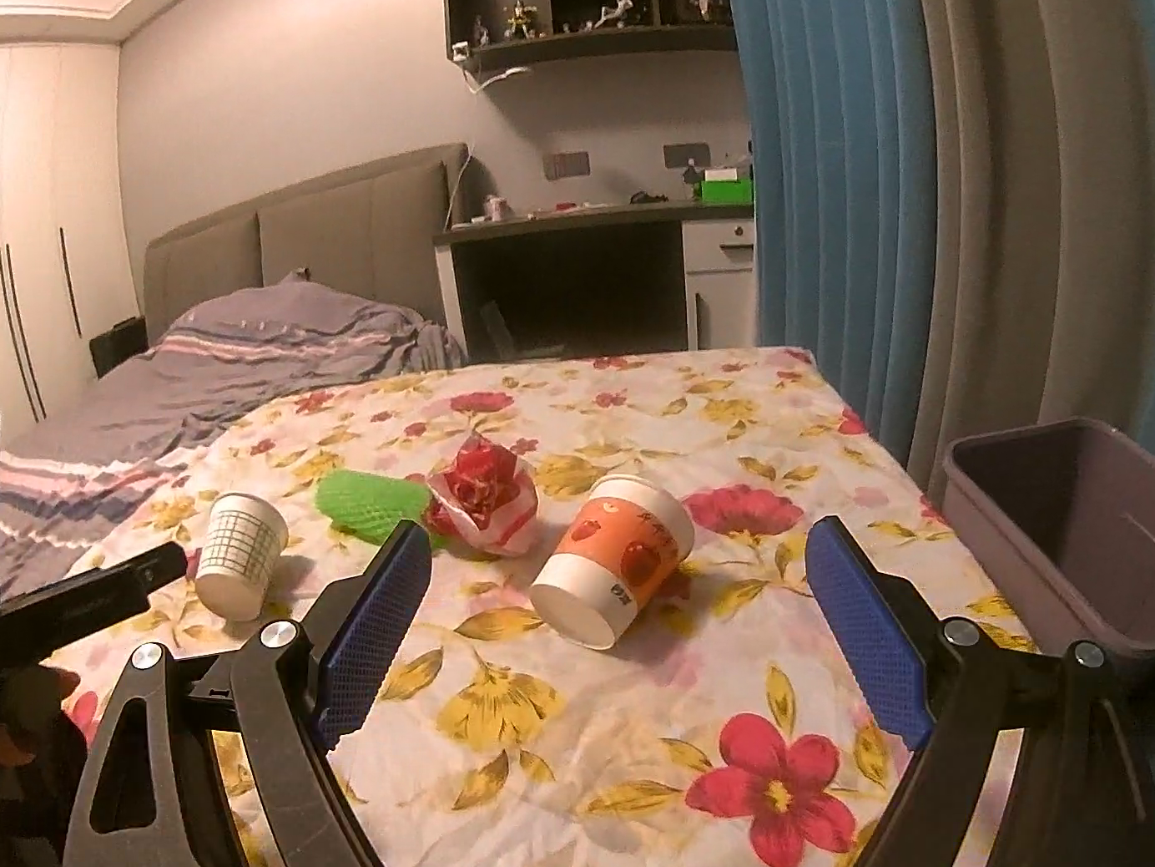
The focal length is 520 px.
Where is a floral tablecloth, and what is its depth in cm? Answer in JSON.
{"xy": [620, 764], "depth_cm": 19.1}
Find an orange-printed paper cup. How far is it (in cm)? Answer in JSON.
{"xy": [614, 570], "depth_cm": 24.9}
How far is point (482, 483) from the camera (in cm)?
30.2
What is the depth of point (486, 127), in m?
1.785
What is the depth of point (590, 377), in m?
0.649
